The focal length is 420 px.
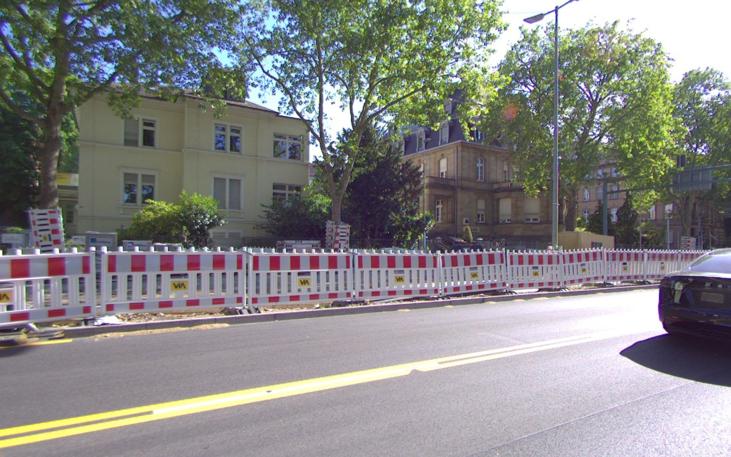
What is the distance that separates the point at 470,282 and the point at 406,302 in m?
2.20

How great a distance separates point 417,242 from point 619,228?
29598mm

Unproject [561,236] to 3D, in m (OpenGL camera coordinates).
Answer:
(13.09, -0.51, -28.42)

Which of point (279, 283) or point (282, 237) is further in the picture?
point (282, 237)

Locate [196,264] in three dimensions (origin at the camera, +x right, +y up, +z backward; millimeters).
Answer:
(-2794, -580, -6939)

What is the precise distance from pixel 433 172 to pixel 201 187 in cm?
2486

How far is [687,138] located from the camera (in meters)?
39.9

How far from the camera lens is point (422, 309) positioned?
8.94 m

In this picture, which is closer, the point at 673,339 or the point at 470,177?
the point at 673,339

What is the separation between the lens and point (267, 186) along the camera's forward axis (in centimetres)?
2949

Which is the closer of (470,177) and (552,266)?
(552,266)

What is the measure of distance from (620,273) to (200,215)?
64.5 feet

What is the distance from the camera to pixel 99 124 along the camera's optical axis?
83.8ft

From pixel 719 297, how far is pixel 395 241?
24.5 meters

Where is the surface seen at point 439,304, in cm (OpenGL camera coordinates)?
(160, -159, -914)

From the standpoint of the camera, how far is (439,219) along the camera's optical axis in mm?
42608

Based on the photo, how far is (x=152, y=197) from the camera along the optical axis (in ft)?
88.8

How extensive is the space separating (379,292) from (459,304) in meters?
1.86

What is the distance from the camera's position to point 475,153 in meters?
42.6

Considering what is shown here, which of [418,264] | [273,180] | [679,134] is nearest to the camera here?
[418,264]

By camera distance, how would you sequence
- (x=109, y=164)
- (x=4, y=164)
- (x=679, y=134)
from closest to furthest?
(x=109, y=164) < (x=679, y=134) < (x=4, y=164)

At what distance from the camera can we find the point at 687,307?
5.68 metres

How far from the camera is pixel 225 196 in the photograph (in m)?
28.0
